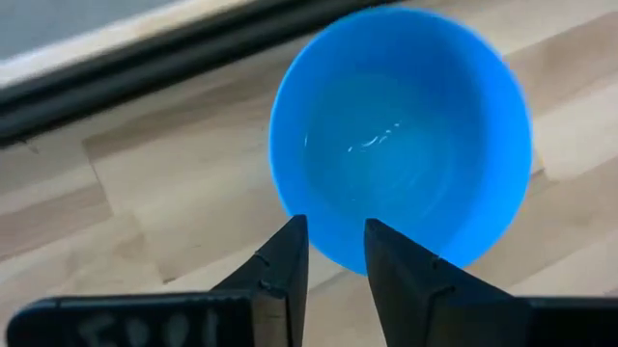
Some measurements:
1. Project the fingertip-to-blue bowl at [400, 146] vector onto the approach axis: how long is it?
About 78 mm.
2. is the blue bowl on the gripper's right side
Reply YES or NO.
YES.
